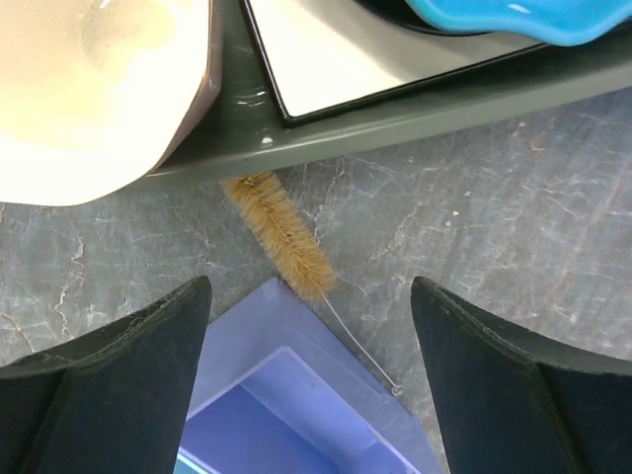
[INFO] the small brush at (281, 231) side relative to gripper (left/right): Left
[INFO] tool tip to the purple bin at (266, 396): 5.7 in
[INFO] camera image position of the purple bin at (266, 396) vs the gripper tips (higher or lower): Lower
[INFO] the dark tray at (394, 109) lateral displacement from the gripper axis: Right 1.4 in
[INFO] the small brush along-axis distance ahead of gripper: 2.1 in
